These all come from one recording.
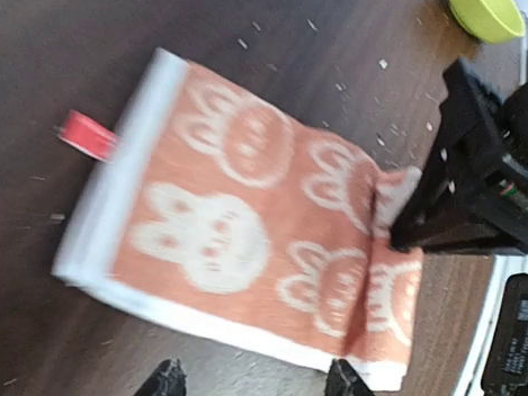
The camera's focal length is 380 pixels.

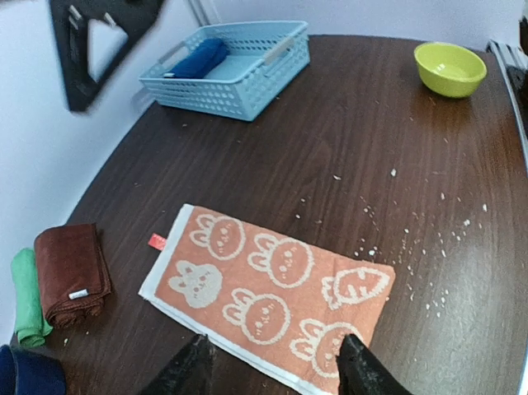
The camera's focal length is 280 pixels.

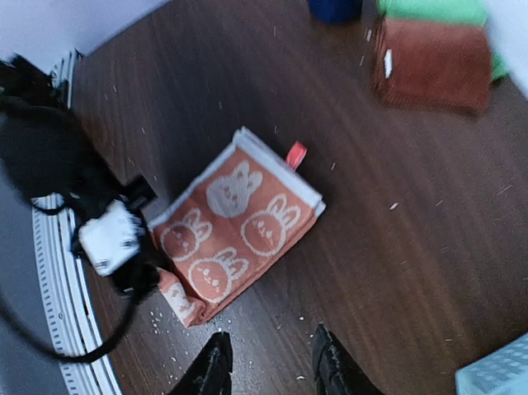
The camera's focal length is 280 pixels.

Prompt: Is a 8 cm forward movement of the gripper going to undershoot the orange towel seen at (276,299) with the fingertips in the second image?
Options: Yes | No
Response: Yes

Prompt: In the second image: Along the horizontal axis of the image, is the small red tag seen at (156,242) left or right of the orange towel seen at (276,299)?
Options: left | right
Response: left

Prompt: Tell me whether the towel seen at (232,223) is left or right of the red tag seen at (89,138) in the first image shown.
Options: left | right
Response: right

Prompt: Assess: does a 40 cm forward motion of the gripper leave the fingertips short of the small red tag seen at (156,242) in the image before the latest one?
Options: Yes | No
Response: No

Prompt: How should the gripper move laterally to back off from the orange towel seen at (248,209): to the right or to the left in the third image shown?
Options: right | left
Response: right

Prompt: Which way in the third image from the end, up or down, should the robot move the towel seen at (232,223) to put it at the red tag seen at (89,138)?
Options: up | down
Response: up

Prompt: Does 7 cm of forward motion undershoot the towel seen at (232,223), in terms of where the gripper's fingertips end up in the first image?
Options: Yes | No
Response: Yes

